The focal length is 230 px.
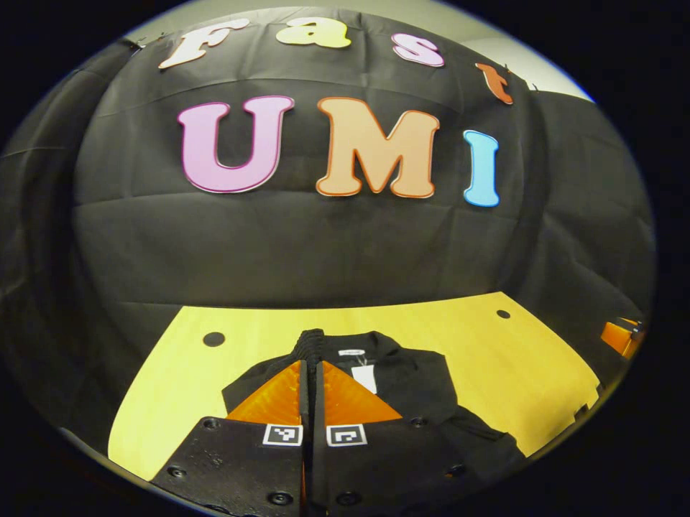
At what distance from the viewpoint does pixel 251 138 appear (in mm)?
435

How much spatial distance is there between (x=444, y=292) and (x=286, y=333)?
0.540m

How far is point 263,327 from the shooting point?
467 millimetres

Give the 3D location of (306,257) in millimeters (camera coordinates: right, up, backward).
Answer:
(-98, 3, -574)

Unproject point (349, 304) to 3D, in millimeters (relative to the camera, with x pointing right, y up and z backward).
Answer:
(16, -151, -654)

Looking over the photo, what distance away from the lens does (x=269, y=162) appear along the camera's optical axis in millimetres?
464

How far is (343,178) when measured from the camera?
512 millimetres

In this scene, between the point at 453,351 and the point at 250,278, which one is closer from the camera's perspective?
the point at 453,351

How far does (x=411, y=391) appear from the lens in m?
0.285

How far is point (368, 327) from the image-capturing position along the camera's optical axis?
52.3cm

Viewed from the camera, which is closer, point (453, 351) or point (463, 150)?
point (453, 351)

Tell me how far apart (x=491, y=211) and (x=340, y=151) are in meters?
0.516

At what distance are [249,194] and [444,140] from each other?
54.7cm

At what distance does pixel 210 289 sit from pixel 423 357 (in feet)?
1.822

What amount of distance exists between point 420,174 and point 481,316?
1.651ft

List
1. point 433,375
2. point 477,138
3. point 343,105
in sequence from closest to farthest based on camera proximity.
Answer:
point 433,375
point 343,105
point 477,138

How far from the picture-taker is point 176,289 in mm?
502

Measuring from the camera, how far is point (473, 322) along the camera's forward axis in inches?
22.14

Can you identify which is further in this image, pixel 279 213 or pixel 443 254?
pixel 443 254

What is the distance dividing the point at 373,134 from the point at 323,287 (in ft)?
1.552

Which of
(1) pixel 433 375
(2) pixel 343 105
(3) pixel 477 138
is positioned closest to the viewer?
(1) pixel 433 375

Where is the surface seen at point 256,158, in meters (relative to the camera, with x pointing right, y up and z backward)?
(-0.198, 0.268, -0.453)

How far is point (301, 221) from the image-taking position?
0.536 m
